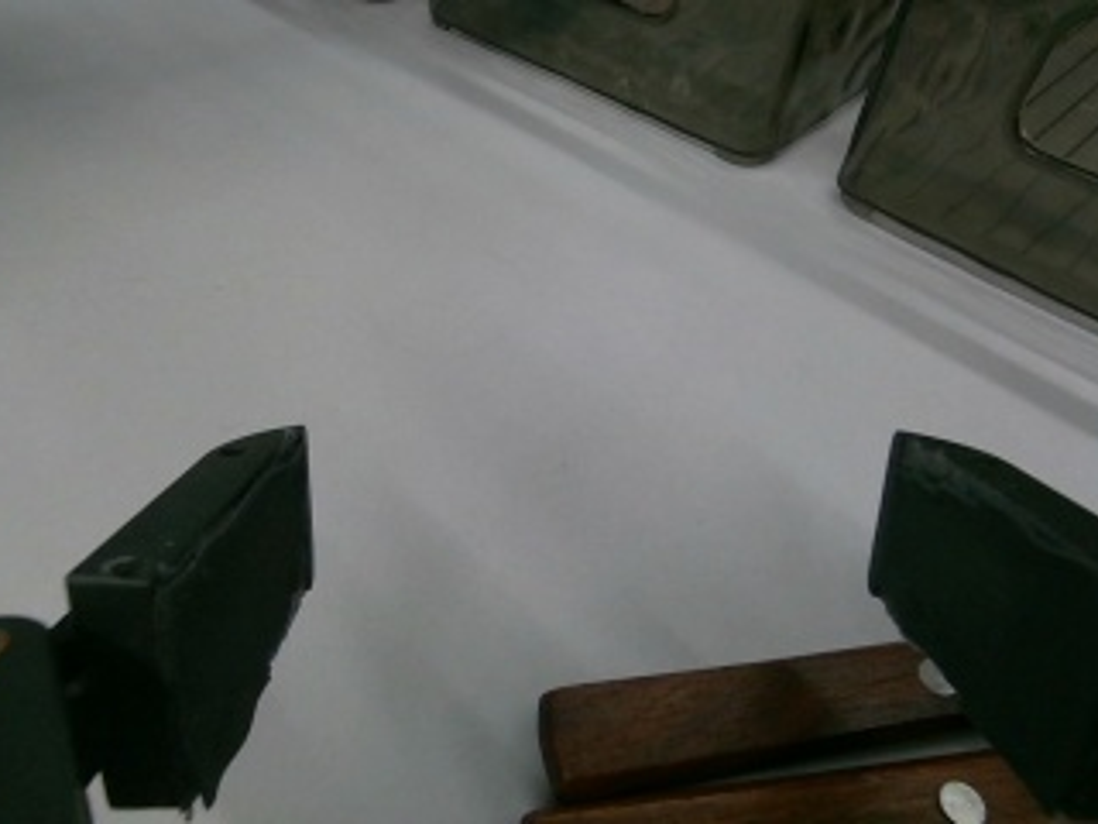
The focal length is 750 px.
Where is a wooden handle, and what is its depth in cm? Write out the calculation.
Pixel: (643, 733)
Opposite edges: (544, 748), (928, 693)
Apparent size = √((928 − 544)² + (748 − 693)²) = 388 px
Physical size ≈ 5.9 cm
Distance from the camera = focal length × physical size / apparent size = 750 × 5.9 / 388 = 11.4 cm
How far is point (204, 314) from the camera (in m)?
0.186
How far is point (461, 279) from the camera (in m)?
0.190
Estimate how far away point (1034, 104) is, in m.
0.221
